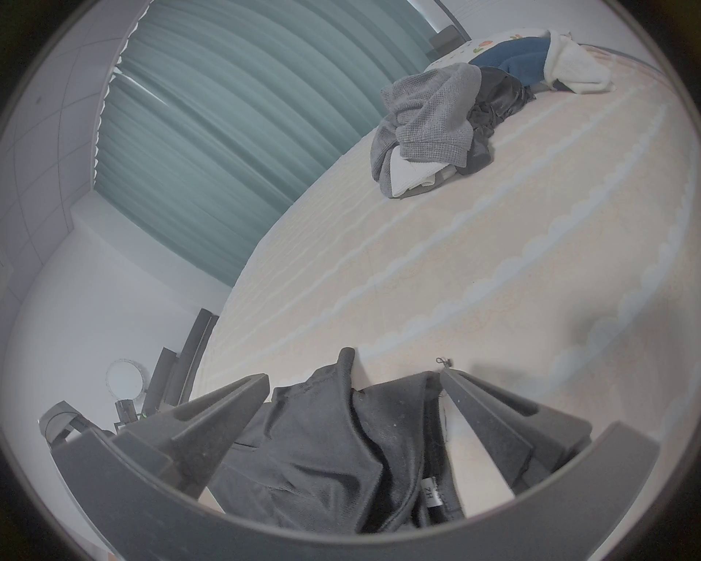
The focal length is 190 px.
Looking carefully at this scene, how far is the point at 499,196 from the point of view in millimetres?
149

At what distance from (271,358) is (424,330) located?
0.257 metres

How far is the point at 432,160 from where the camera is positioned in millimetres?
190

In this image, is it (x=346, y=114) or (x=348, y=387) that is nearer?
(x=348, y=387)

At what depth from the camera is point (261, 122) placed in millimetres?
1060

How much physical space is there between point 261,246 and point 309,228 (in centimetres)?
83.6

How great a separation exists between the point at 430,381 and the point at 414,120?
265 millimetres

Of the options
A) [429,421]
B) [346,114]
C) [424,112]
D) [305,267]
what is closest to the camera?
[429,421]

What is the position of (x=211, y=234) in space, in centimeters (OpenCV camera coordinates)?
(-152.1, -51.2, 175.9)

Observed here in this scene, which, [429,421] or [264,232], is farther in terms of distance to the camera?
[264,232]

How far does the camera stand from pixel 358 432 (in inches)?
4.75

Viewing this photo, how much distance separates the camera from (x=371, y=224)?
28.7 cm

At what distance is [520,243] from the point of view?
0.117 m

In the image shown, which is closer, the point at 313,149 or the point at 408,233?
the point at 408,233

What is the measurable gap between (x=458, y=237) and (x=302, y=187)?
5.110 feet

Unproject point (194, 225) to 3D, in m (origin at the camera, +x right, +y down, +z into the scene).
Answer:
(-1.714, -0.607, 1.659)

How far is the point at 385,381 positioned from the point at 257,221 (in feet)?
6.267

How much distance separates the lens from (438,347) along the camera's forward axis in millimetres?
129

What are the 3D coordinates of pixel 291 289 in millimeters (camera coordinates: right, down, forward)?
(-124, 17, 386)

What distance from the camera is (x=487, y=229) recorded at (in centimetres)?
14.4

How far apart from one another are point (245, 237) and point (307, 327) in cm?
193.9

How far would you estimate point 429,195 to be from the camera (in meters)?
0.228

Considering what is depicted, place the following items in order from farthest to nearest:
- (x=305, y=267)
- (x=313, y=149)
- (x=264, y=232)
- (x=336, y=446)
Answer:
(x=264, y=232), (x=313, y=149), (x=305, y=267), (x=336, y=446)
